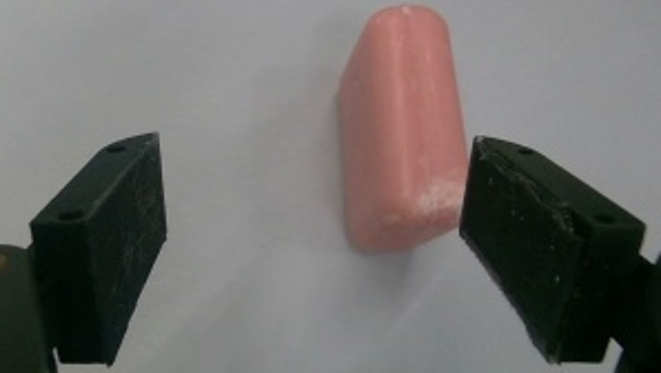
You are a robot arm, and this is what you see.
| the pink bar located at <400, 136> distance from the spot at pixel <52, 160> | 13.0 cm |
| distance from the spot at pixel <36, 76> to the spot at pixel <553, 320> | 19.7 cm |
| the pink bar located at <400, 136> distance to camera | 14.9 cm |
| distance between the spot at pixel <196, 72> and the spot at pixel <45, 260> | 14.1 cm |
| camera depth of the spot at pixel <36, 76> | 18.3 cm |
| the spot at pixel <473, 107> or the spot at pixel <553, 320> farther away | The spot at pixel <473, 107> |
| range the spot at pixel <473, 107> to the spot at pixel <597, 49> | 7.6 cm |
